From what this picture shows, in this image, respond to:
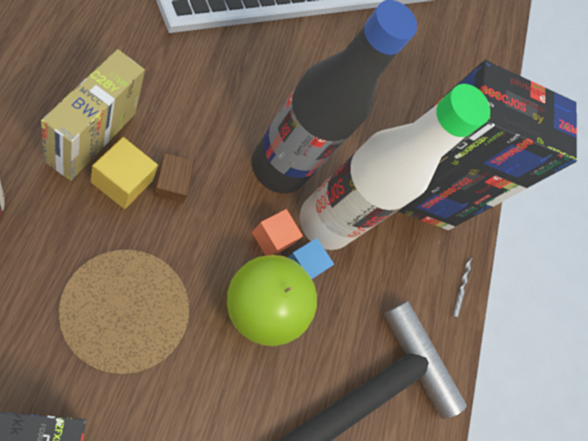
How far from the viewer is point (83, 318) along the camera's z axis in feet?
1.504

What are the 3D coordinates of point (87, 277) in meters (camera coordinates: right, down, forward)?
(-0.168, 0.047, 0.470)

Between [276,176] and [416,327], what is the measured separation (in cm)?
19.4

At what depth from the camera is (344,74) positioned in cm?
40.9

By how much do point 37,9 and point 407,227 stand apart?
0.416 m

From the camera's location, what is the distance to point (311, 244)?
52.3 centimetres

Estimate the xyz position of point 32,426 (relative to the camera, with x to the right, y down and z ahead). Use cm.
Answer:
(-16.2, 12.8, 35.9)

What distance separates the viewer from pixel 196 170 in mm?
539

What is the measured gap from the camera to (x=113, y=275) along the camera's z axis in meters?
0.477

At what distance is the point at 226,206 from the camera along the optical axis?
537 mm

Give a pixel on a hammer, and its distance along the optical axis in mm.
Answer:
(388, 383), 508 mm

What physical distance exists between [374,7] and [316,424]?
481 millimetres

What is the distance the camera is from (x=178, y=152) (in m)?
0.538

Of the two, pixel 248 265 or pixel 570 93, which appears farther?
pixel 570 93

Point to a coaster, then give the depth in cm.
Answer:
(123, 311), 47.1 cm

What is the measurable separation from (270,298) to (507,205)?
4.619 ft

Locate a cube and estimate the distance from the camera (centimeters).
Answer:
(312, 258), 51.9 centimeters

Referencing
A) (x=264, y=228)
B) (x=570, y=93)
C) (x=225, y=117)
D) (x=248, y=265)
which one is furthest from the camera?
(x=570, y=93)

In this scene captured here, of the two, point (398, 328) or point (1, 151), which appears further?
point (398, 328)

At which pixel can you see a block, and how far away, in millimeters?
(276,233), 515 millimeters

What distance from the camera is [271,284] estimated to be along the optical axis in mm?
454
